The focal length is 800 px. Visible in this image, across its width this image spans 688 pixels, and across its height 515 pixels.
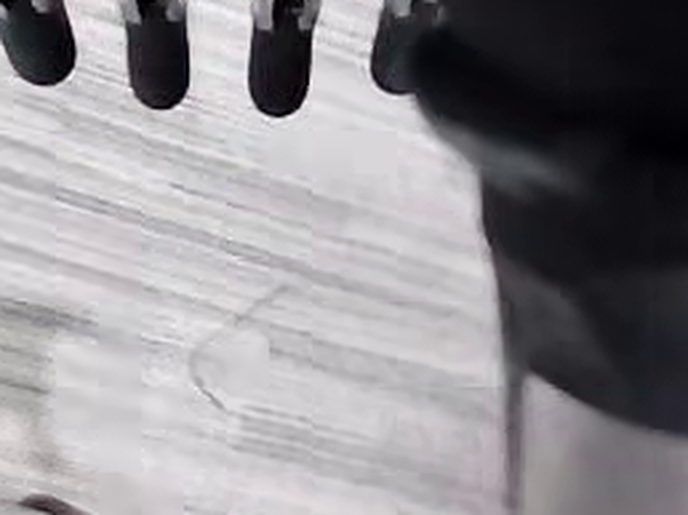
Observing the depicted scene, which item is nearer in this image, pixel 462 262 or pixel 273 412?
pixel 273 412

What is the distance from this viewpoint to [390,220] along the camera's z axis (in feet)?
2.155

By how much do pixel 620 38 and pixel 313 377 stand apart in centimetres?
55.4

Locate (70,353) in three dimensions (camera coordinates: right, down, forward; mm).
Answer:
(-195, 68, 555)

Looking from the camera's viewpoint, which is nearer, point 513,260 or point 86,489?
point 513,260

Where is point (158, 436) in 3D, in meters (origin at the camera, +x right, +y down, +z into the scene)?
(-0.132, 0.127, 0.560)

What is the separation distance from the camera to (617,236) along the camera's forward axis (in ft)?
0.231

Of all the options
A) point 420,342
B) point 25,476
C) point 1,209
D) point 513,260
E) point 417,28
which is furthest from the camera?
point 420,342

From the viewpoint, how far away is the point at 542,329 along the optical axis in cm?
8.1

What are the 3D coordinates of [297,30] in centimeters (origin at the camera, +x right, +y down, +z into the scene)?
(-1.0, -4.8, 17.1)

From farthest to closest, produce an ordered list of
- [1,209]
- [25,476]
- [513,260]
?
1. [1,209]
2. [25,476]
3. [513,260]

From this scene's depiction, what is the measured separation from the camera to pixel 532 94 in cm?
7.0

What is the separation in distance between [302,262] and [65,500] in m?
0.245

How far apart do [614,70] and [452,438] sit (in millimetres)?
586

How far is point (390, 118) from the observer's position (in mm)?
680

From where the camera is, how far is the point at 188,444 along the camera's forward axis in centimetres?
56.5

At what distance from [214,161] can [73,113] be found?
113 mm

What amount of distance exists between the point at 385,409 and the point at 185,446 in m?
0.154

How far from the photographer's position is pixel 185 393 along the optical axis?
1.879 feet

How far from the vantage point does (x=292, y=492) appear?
579 millimetres

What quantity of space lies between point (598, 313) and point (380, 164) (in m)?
0.597

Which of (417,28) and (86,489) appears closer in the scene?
(417,28)

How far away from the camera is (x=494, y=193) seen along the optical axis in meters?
0.077
